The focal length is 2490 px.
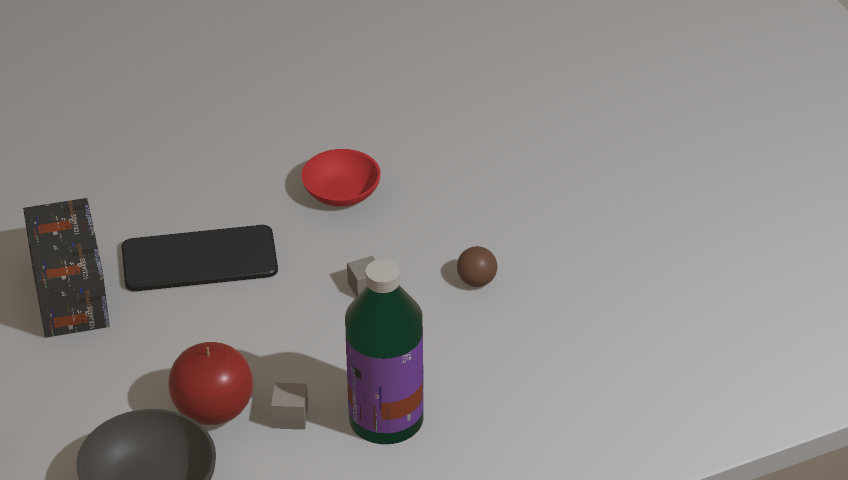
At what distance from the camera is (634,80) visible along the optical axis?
2682mm

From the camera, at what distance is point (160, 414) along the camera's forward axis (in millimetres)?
2270

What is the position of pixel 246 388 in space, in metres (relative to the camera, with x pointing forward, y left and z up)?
(2.278, 0.162, -0.136)

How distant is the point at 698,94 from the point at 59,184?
0.68m

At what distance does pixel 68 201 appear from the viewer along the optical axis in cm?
242.7

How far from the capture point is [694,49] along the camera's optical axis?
2.72 meters

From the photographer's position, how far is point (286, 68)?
106.37 inches

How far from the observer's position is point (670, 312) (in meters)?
2.41

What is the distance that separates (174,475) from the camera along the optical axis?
2.25m

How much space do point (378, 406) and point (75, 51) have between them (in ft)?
2.24

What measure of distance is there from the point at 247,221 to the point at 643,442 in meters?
0.49

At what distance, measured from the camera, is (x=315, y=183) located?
8.358 feet

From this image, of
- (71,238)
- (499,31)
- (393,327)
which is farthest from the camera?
(499,31)

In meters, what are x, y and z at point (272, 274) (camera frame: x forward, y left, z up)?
(2.452, 0.149, -0.034)

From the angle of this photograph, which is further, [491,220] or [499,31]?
[499,31]

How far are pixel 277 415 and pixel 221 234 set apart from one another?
26.9 cm

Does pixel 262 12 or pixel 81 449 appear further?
pixel 262 12
